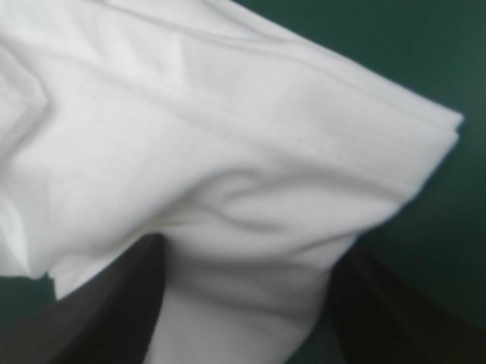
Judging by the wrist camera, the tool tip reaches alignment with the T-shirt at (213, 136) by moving up.
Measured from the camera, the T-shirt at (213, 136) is 0.110m away.
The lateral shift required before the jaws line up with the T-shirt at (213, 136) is 0.010m to the left.
